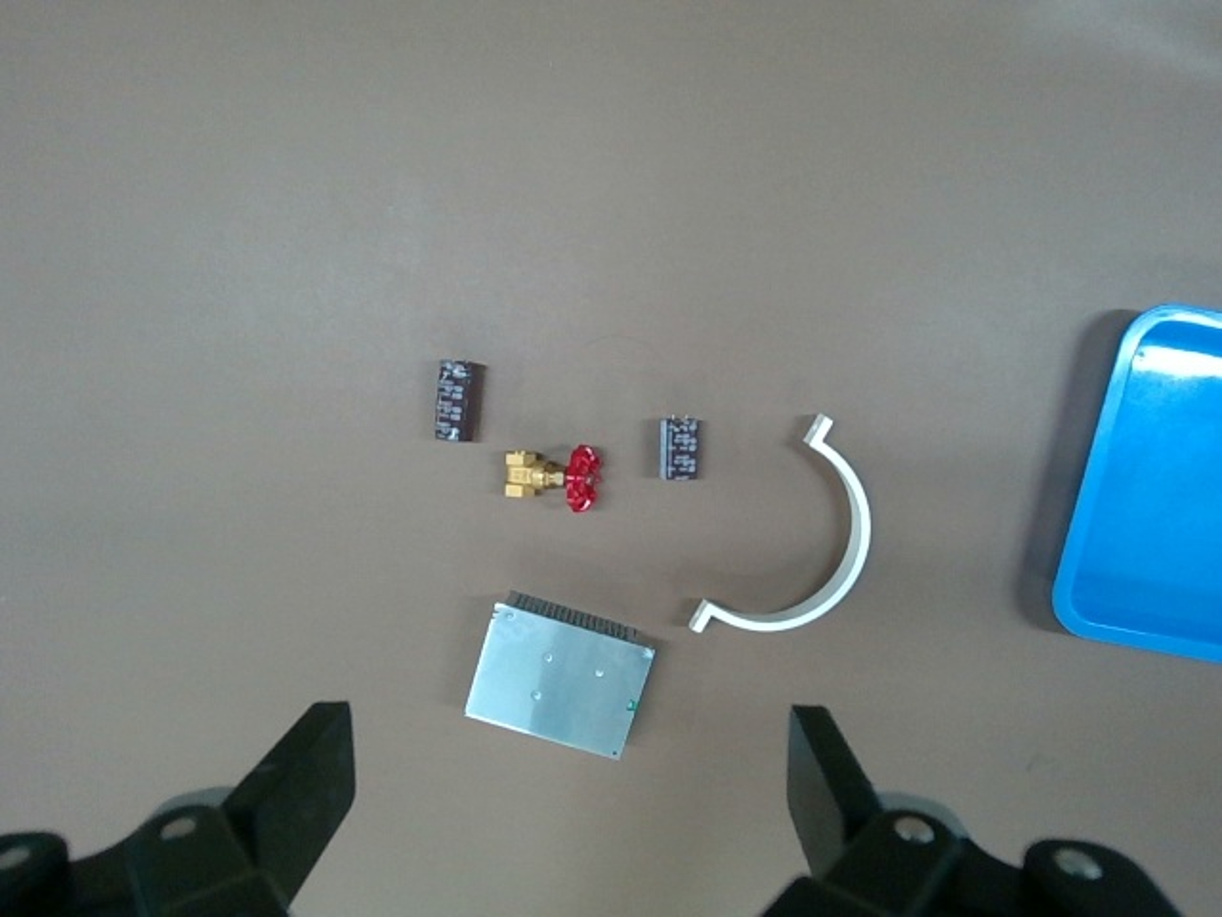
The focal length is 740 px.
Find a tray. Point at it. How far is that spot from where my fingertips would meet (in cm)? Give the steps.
Where the fingertips would meet: at (570, 746), depth ≈ 16.4 cm
Tray: at (1138, 577), depth ≈ 60.0 cm
Forward = object depth − fingertip depth = 60.0 − 16.4 = 43.6 cm
Right of the fingertips ≈ 43.8 cm
Down from the fingertips ≈ 2.9 cm
Straight-line distance = √(forward² + right² + down²) = √(43.6² + 43.8² + 2.9²) = 61.9 cm
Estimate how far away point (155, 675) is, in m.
0.624
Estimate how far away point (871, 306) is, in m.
0.578
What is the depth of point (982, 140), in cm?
56.1
